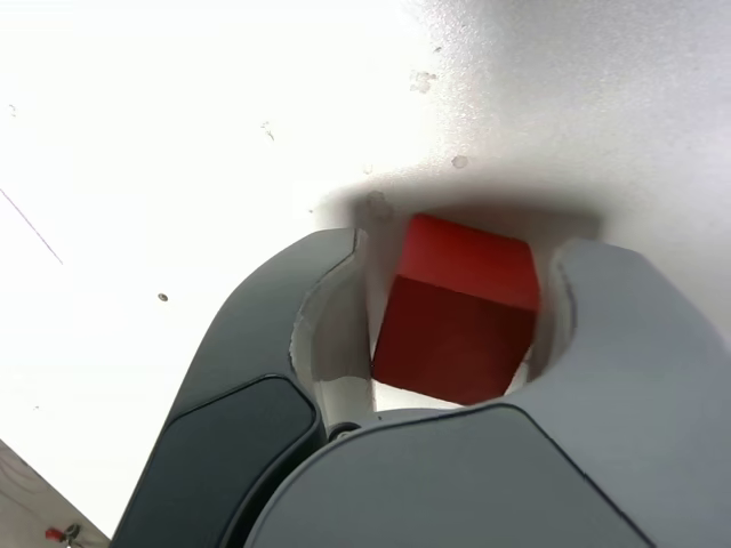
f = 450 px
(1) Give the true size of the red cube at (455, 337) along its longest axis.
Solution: Roughly 0.053m.
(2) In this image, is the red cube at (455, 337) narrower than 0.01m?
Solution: No.
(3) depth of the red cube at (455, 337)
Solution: Roughly 0.117m.
